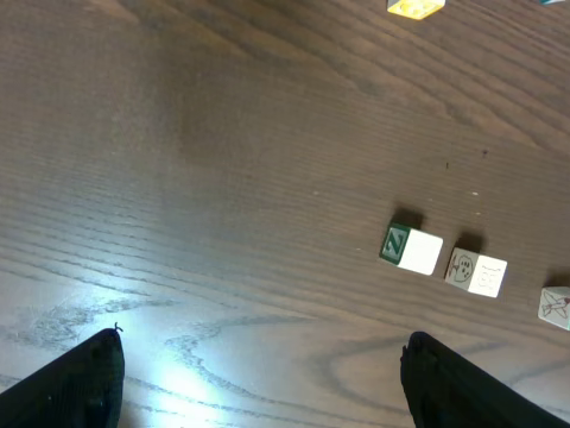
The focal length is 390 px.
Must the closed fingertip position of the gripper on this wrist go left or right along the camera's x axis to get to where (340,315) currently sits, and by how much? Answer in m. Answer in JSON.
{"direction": "right", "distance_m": 0.050}

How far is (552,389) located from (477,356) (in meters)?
0.10

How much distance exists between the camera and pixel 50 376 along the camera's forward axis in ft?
0.22

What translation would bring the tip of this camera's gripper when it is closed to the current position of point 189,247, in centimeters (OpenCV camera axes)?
(-6.3, -1.0, 17.9)

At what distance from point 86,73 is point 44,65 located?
25 millimetres

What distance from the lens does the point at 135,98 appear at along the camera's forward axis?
25.2cm

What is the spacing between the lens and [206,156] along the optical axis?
0.885 ft

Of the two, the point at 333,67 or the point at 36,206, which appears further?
the point at 333,67

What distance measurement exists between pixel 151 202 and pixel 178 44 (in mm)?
108

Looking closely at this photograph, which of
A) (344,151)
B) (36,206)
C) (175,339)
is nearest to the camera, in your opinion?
(36,206)

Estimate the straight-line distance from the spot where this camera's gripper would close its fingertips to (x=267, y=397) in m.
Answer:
0.24

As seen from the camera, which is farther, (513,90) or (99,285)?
(513,90)

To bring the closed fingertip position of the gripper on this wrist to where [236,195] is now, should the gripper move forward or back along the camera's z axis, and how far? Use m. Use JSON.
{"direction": "forward", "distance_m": 0.185}

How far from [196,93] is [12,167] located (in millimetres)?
128

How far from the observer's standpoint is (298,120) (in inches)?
11.25

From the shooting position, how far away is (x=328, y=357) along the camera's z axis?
0.32 m

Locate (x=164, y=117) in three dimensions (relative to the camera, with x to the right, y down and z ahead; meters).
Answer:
(-0.082, -0.066, 0.259)

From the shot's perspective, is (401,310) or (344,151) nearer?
(344,151)

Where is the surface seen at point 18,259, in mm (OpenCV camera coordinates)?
(-176, 30, 243)

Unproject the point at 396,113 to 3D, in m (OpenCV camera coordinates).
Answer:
(0.087, -0.079, 0.307)

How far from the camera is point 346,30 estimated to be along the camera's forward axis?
11.32 inches

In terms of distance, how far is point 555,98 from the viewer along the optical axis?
1.146 ft

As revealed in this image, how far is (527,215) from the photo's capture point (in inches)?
14.06

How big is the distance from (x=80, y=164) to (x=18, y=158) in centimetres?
3.7

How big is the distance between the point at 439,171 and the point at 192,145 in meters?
0.20

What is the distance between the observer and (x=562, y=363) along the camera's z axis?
392mm

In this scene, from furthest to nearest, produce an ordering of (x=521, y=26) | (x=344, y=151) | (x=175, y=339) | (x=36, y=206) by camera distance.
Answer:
(x=521, y=26), (x=344, y=151), (x=175, y=339), (x=36, y=206)
